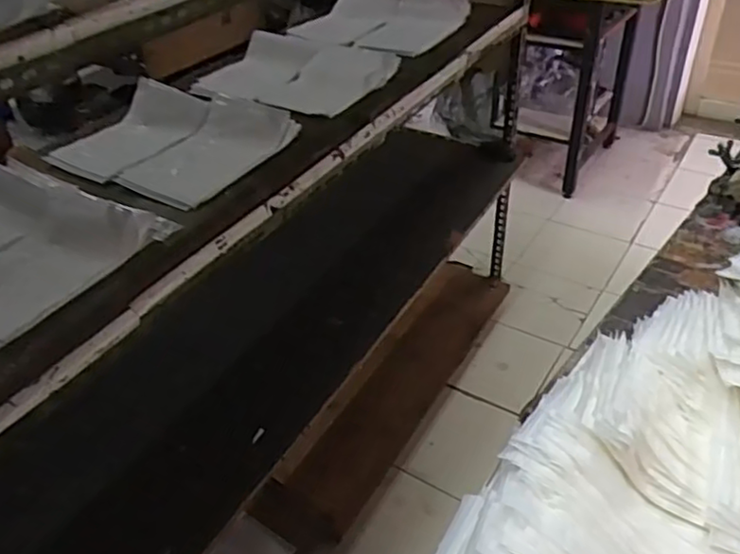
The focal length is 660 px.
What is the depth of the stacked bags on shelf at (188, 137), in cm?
113.4
